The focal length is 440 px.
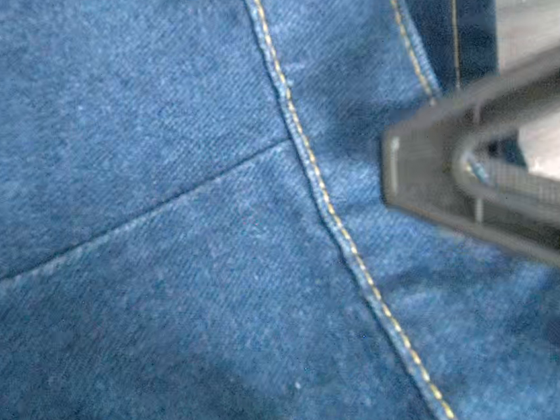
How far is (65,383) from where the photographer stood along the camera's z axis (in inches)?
4.19

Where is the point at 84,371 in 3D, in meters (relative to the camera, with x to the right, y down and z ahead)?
(-0.051, 0.040, 0.108)

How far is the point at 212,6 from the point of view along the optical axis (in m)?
0.124

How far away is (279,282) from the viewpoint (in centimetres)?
12.5

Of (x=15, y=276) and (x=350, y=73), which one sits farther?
(x=350, y=73)

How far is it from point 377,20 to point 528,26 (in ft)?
0.311

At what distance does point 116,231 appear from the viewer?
0.114m

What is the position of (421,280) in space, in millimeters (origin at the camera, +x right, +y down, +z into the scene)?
(37, 18, 134)

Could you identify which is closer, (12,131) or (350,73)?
(12,131)

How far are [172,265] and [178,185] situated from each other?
21mm

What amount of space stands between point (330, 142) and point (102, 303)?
0.077 meters

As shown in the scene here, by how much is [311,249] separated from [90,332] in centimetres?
6.4

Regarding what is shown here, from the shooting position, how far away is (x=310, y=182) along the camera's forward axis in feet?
0.430

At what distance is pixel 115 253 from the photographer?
0.113 meters

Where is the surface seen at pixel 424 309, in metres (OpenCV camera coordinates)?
(0.037, 0.025, 0.132)

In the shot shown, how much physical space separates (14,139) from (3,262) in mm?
30

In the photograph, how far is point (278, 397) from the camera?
0.394 feet

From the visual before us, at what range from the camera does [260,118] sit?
0.128m

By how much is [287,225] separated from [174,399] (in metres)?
0.053

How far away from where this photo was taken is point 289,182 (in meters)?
0.129

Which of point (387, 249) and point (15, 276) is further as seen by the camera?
point (387, 249)
